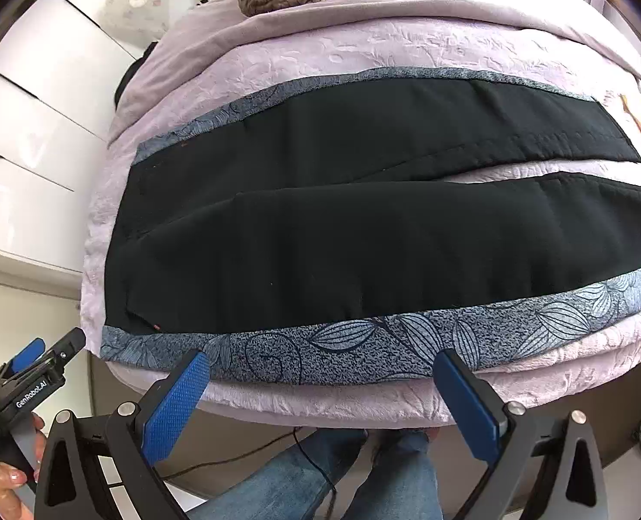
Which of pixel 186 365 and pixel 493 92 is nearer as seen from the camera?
pixel 186 365

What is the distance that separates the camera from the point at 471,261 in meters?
0.161

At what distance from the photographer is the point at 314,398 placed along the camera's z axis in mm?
179

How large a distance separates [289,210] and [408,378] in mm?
152

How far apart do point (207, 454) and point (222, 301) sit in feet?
3.357

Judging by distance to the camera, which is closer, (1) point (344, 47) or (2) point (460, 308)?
(2) point (460, 308)

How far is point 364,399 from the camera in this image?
6.60 inches

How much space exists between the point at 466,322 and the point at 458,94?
239mm

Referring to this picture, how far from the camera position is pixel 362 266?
0.183 metres

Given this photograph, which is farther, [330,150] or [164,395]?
[330,150]

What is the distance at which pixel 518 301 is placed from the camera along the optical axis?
141 millimetres

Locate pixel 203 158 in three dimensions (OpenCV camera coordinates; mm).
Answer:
(-153, -135, 308)

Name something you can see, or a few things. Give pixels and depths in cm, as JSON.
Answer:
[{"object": "print cloth", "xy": [370, 343], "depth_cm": 16.7}, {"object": "pants", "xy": [348, 249], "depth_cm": 18.8}]

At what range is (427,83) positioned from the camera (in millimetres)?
232

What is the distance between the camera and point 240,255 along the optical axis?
22.1 cm

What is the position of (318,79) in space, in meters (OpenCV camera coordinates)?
(-0.003, -0.214, 0.261)

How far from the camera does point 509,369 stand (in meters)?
0.134

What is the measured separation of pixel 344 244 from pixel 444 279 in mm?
74
